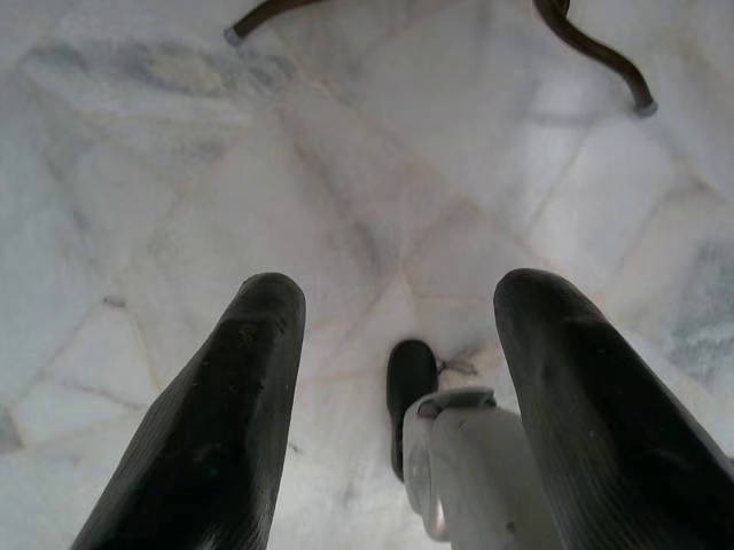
The surface at (68, 462) is how far from the camera?
Approximately 64.2 cm
How much distance separates the camera from the surface at (455, 423)?
Approximately 30.7 cm
how far away is the surface at (257, 71) from the camera in this shot
Approximately 70.0 cm
Work out how far the surface at (393, 128) is from the camera's viewpoint.
Approximately 69.3 cm
Could you check if the surface at (260, 197) is closer to the camera than 30 cm? (yes/no)
No
Along the viewing direction, how far away is the surface at (709, 284)?
Approximately 68.7 cm
